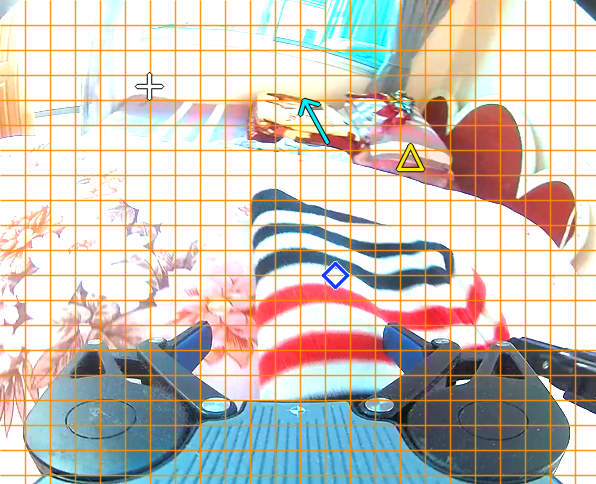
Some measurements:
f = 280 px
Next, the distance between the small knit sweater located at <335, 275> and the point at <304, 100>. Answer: It's about 1577 millimeters.
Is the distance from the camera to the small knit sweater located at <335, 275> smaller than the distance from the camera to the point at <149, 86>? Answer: yes
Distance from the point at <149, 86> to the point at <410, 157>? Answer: Looks like 1608 millimeters.
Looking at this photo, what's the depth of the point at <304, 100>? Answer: That's 1448 millimeters.
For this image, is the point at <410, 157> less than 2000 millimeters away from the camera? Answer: yes
